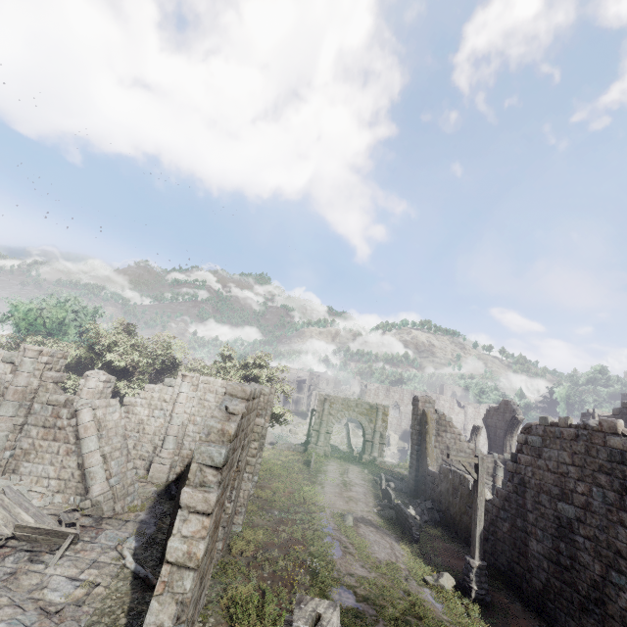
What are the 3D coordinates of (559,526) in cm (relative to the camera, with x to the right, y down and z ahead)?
(858, 742, 1092)

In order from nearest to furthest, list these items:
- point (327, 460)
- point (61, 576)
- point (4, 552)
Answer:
1. point (61, 576)
2. point (4, 552)
3. point (327, 460)

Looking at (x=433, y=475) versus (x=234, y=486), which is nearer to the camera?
(x=234, y=486)

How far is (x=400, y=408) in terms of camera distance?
2498 inches

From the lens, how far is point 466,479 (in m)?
16.7

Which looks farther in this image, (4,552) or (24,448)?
(24,448)

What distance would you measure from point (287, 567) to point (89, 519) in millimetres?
7794

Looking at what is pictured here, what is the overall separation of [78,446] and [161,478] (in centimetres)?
536

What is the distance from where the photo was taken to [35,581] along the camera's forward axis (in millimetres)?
8422

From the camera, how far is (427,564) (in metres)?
13.0

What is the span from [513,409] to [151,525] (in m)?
29.6

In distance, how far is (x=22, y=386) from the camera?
534 inches

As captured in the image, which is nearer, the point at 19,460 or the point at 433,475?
the point at 19,460

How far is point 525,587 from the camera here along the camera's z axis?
467 inches

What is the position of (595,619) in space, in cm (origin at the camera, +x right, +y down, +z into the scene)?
(832, 905, 927)

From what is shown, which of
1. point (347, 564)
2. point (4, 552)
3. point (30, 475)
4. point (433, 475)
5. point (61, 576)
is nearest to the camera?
point (61, 576)

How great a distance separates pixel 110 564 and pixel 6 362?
10.3 meters

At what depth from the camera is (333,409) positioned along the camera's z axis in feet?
110

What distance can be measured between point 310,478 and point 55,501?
15.1m

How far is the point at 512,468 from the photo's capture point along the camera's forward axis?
536 inches

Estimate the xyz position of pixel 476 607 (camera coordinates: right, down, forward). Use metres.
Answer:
(5.44, 9.82, 10.46)

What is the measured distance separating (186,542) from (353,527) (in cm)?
1132

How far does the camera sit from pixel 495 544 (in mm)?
13820
